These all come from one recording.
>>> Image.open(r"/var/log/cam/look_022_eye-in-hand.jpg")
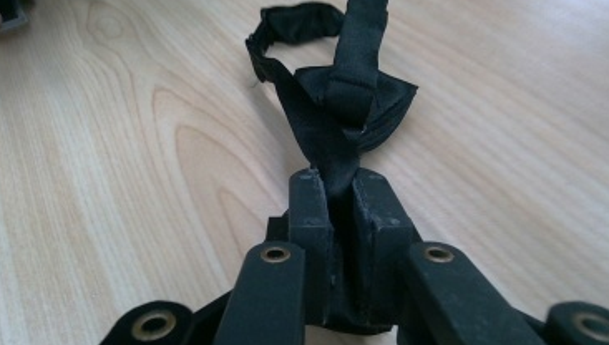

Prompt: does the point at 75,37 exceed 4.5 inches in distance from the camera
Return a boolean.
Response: true

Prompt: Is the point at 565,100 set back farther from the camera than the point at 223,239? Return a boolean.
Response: true

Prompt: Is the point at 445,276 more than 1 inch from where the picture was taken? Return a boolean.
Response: true

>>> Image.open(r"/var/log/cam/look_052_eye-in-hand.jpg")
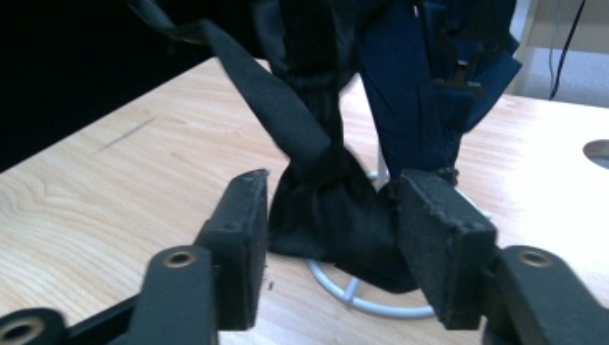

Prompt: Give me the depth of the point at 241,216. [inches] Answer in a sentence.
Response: I'd say 3.1 inches.

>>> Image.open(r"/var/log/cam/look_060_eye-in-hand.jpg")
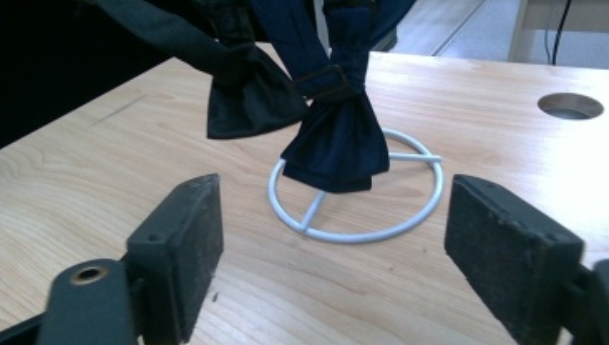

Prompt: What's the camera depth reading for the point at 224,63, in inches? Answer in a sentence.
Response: I'd estimate 5.8 inches.

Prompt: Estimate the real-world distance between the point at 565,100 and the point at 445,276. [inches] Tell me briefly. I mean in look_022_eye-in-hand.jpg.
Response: Roughly 4.8 inches in a straight line.

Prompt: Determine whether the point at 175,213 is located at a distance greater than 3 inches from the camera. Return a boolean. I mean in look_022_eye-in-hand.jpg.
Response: true

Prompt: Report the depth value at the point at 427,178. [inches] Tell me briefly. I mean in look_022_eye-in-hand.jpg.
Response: Around 5.0 inches.

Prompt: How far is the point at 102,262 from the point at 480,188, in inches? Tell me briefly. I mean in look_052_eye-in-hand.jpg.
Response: Best guess: 12.0 inches.

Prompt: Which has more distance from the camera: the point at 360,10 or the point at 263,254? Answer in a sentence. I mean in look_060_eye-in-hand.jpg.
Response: The farther one is the point at 263,254.

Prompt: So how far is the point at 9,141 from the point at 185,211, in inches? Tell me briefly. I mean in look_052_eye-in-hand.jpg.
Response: 23.1 inches

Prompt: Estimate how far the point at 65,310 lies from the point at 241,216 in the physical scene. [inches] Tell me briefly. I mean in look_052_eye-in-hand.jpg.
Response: Around 9.5 inches.

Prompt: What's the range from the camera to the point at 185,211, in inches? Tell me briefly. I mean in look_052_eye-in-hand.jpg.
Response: Close to 12.3 inches.

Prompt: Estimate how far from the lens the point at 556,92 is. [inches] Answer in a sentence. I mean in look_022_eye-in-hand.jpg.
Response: It's roughly 5.8 inches from the lens.

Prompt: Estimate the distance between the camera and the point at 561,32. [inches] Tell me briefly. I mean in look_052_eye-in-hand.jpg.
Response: Roughly 45.5 inches from the viewpoint.

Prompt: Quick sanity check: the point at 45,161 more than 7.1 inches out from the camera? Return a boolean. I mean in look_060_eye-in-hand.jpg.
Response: true

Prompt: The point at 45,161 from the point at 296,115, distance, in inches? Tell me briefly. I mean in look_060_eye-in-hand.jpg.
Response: Roughly 14.2 inches in a straight line.

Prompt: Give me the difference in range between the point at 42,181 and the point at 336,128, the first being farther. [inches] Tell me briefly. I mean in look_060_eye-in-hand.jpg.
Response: Just about 7.7 inches.

